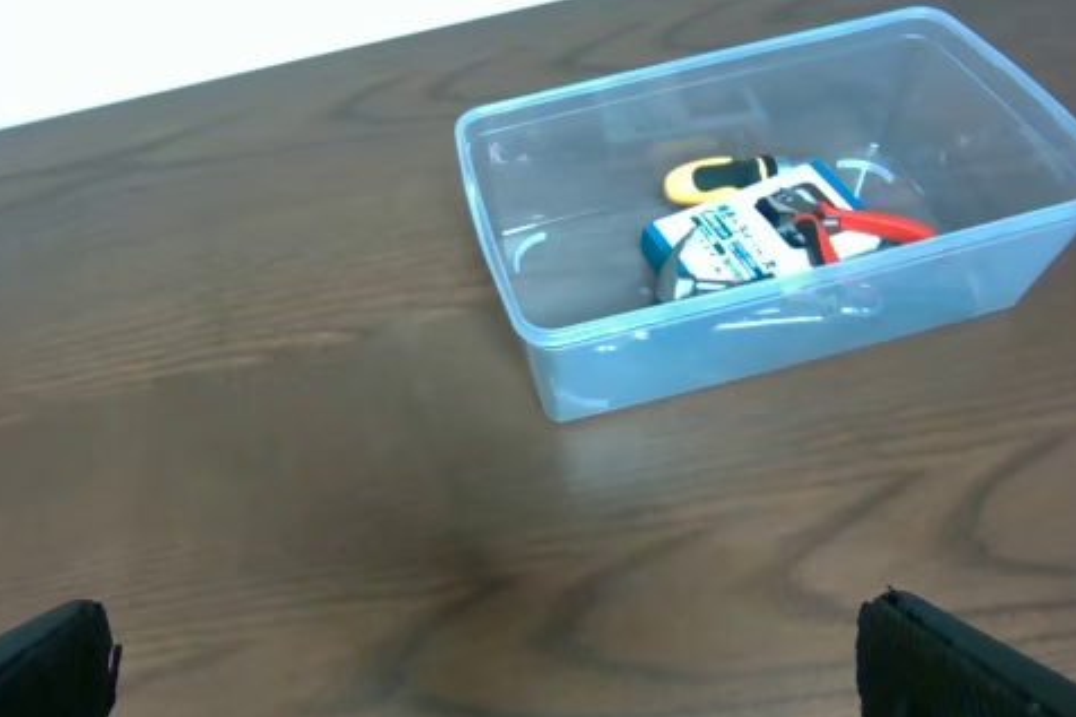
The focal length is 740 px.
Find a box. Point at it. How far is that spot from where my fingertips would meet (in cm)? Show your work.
Where the fingertips would meet: at (490, 630), depth ≈ 9.5 cm
Box: at (884, 96), depth ≈ 49.2 cm
Forward = object depth - fingertip depth = 49.2 - 9.5 = 39.7 cm
Right of the fingertips ≈ 26.3 cm
Down from the fingertips ≈ -21.9 cm
Straight-line distance = sqrt(forward^2 + right^2 + down^2) = sqrt(39.7^2 + 26.3^2 + (-21.9)^2) = 52.4 cm
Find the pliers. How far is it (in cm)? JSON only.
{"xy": [810, 218], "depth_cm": 45.3}
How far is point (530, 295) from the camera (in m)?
0.49
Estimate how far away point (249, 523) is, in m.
0.42
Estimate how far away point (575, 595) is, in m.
0.37
